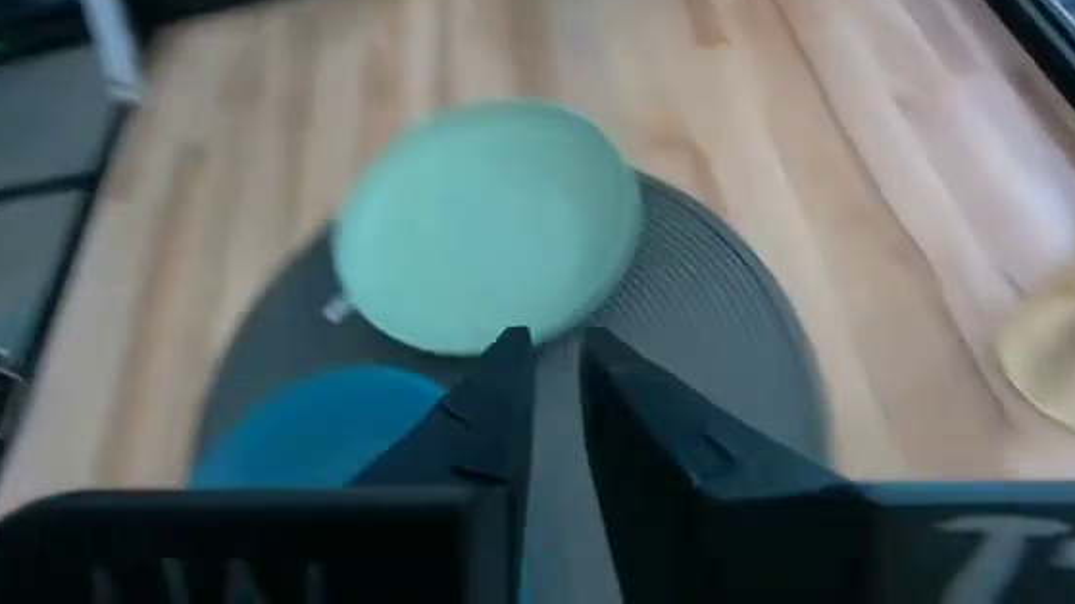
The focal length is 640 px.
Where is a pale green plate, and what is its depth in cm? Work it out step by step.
Pixel: (487, 231)
Opposite edges: (336, 255), (638, 198)
Span in pixels = sqrt((638 - 336)^2 + (255 - 198)^2) = 307 px
Real span ≈ 21.0 cm
Depth = focal length * real span / span in pixels = 640 * 21.0 / 307 = 43.8 cm
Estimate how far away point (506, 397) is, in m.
0.079
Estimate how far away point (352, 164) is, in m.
0.506
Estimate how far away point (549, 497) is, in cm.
34.7
